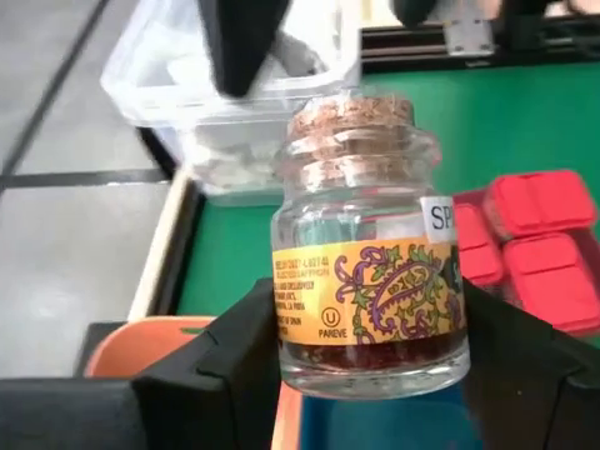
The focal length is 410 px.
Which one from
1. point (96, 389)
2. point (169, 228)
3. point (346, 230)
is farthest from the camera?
point (169, 228)

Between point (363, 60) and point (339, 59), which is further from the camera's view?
point (363, 60)

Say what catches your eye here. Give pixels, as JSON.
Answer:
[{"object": "corked glass jar", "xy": [369, 281]}]

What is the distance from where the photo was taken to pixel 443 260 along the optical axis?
7.8cm

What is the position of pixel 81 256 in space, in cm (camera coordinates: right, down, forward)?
(-75.6, 11.1, 145.0)

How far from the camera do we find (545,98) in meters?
0.467

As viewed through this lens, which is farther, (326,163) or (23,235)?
(23,235)

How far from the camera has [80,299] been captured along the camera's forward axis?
1.355 meters

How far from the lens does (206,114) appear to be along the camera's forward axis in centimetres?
31.3

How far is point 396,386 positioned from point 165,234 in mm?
392

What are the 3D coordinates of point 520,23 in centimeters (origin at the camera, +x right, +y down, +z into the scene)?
(25.9, -23.7, 45.8)

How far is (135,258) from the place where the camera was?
140.3cm

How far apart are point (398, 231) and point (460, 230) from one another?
0.764 ft

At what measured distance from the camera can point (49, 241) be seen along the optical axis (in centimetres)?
151.8

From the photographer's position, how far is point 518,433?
0.066 m

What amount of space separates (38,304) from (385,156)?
1.581 m

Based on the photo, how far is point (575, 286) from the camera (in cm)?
24.8

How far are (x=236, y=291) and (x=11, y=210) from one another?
1632 millimetres
